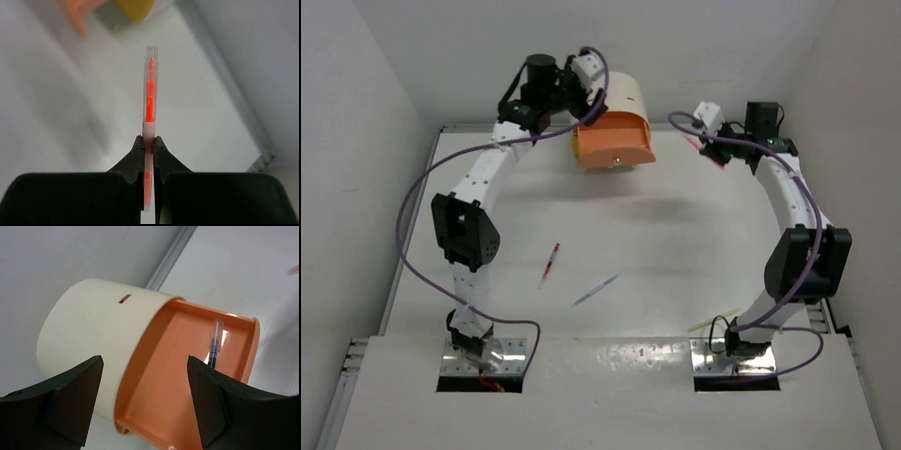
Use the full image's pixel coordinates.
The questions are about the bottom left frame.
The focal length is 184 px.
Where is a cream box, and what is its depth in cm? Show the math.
Pixel: (89, 324)
Edges: (121, 434), (162, 293)
Size in pixels = sqrt((162 - 121)^2 + (434 - 293)^2) = 147 px
Physical size: about 20.3 cm
Depth = focal length * physical size / size in pixels = 184 * 20.3 / 147 = 25.4 cm
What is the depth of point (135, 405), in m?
0.259
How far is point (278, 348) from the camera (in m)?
0.384
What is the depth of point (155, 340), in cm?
28.0
